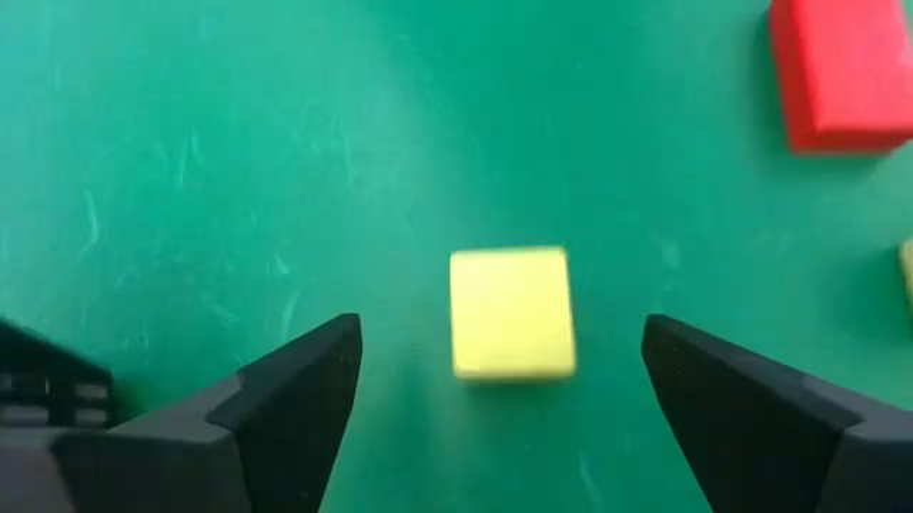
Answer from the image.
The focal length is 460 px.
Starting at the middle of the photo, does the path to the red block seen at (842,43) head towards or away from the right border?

towards

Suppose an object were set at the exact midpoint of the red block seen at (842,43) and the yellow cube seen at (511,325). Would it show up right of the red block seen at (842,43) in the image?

no

